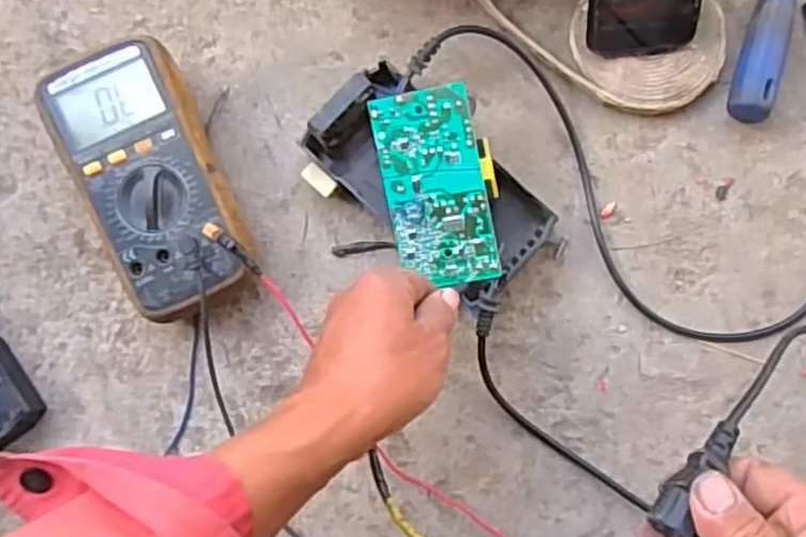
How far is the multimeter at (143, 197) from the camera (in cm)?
51.7
